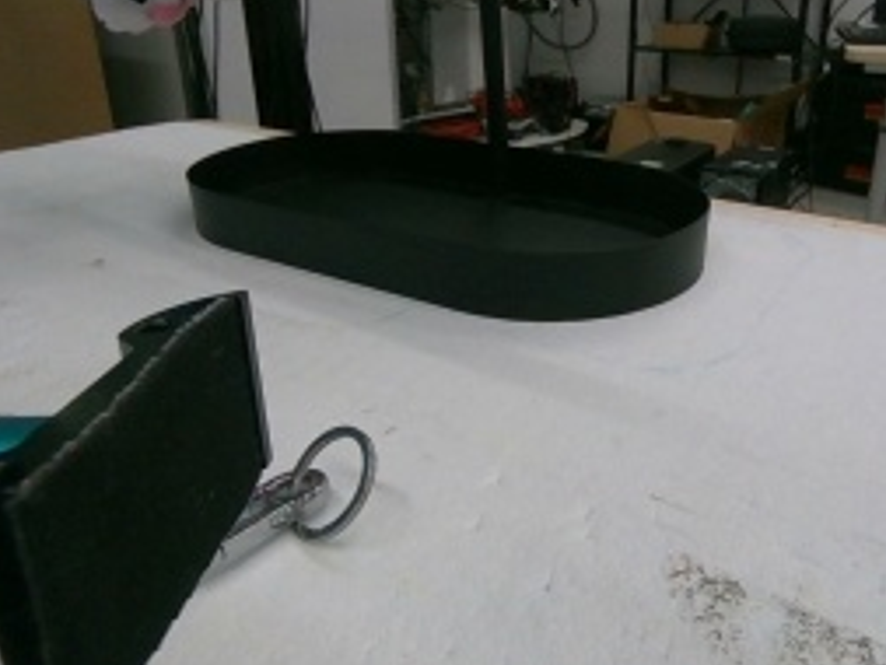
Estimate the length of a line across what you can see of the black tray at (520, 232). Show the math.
Real span ≈ 25.3 cm
Edges: (195, 192), (702, 256)
Apparent span = √((702 - 195)² + (256 - 192)²) = 511 px
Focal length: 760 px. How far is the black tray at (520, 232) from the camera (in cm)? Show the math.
Depth = focal length · real span / apparent span = 760 · 25.3 / 511 = 37.6 cm
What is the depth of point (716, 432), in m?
0.24
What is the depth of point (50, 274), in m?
0.36
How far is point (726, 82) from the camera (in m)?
3.12
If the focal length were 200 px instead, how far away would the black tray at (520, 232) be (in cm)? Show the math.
Depth = focal length · real span / apparent span = 200 · 25.3 / 511 = 9.9 cm
